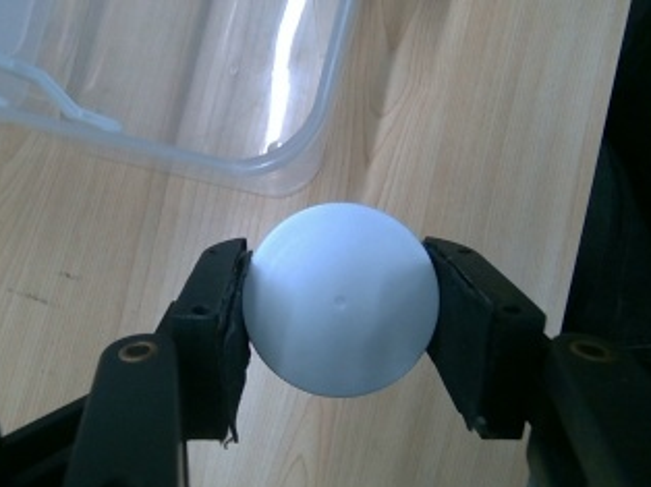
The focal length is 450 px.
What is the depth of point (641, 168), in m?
0.32
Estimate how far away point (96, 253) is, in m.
0.28
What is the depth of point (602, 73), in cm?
25.6
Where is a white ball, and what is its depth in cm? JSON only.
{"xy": [341, 280], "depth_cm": 8.3}
